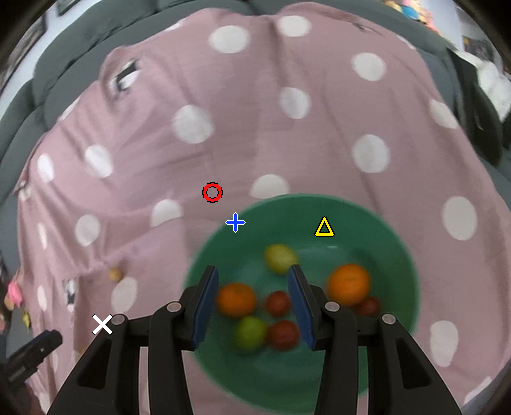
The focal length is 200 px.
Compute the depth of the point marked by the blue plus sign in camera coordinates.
It's roughly 0.208 metres from the lens.

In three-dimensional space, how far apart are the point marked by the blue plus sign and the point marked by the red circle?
Approximately 0.173 metres.

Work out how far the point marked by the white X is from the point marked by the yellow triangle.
Looks like 0.389 metres.

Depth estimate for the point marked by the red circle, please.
It's about 0.361 metres away.

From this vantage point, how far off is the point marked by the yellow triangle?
The depth is 0.217 metres.

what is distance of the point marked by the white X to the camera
Depth: 0.228 metres.

